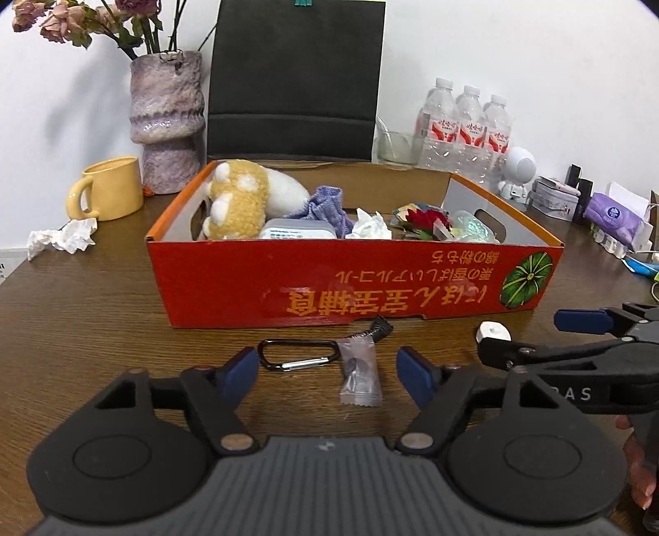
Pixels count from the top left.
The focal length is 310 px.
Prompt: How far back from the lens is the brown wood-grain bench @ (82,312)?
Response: 8.0 inches

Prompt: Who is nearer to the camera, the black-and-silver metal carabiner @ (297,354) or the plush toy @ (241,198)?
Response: the black-and-silver metal carabiner

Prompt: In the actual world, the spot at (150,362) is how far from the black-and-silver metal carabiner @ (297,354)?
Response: 3.9 inches

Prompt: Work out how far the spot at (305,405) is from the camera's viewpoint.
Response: 6.4 inches

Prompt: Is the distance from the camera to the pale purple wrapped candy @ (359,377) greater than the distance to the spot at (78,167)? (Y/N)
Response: N

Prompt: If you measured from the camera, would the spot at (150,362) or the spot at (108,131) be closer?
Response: the spot at (150,362)

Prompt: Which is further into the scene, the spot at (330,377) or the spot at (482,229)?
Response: the spot at (482,229)

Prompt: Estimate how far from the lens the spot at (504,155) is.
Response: 20.3 inches

